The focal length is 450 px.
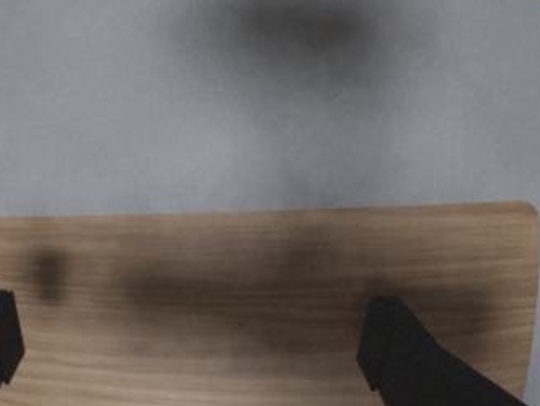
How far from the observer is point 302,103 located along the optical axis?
141 mm

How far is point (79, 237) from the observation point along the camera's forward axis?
0.467 feet

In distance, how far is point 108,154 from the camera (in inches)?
5.58

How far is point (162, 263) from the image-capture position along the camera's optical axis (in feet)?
0.468

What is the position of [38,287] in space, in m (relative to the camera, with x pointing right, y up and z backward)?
(-0.081, -0.031, -0.143)

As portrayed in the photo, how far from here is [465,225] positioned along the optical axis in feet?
0.465

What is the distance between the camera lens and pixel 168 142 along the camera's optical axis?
0.142 metres

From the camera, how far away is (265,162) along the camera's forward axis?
142 millimetres

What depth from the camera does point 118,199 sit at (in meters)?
0.142

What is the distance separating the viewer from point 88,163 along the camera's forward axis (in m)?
0.142
